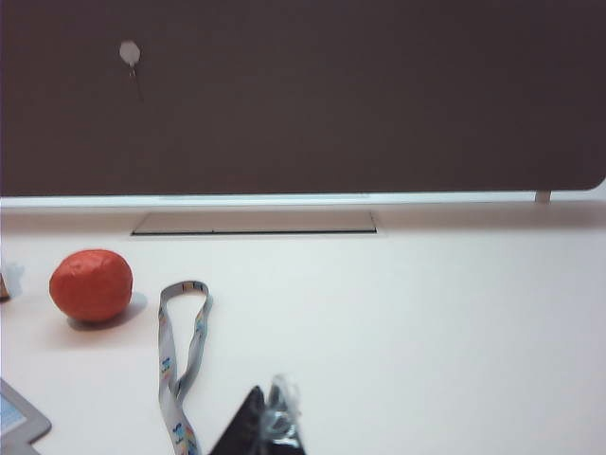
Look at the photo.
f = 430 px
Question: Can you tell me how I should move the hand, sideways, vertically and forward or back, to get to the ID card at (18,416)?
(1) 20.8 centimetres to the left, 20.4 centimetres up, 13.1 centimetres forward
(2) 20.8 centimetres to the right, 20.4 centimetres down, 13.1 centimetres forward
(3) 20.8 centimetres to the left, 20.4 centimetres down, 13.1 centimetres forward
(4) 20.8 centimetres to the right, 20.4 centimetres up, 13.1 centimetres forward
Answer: (3)

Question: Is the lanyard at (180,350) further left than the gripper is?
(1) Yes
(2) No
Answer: (1)

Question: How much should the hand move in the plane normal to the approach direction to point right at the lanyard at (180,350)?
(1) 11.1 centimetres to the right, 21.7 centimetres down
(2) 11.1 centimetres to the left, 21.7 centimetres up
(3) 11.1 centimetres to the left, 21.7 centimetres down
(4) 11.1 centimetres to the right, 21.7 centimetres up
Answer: (3)

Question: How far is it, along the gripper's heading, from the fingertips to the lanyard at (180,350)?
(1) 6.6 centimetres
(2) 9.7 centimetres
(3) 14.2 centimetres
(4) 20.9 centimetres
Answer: (4)

